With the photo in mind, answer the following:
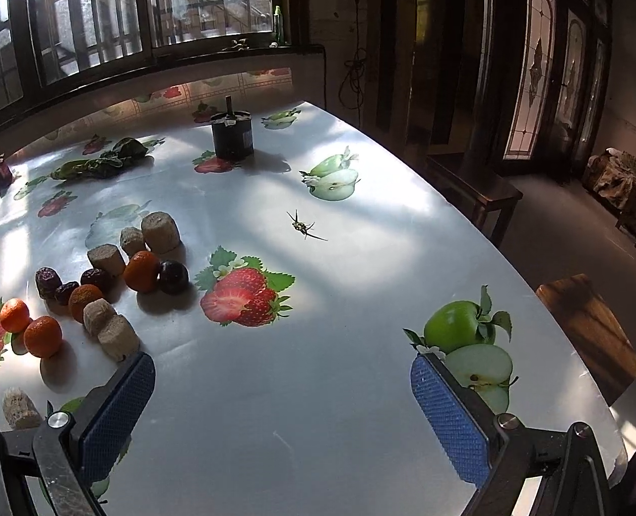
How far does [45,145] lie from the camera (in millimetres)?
498

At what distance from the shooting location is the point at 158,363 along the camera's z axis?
17.9cm

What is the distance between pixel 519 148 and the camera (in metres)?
2.16

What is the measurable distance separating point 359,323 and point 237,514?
14.6cm

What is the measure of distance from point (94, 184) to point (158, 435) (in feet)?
1.35

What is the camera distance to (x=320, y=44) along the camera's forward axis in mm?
1164

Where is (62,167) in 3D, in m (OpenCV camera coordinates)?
(-0.432, -0.162, 0.381)

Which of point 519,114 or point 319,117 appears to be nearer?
point 319,117

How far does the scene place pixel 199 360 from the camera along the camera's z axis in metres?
0.18

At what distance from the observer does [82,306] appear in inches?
7.19

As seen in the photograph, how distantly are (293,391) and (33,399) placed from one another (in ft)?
0.65

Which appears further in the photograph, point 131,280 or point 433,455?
point 131,280

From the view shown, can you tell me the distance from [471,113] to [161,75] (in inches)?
56.26

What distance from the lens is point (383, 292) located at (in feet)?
0.77

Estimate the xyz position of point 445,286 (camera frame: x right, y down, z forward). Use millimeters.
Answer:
(99, 21, 224)

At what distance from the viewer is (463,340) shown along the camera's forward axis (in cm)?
19.2

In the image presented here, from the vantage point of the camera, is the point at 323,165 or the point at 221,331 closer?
the point at 221,331

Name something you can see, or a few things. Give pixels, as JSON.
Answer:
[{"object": "wooden stool", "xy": [590, 330]}]
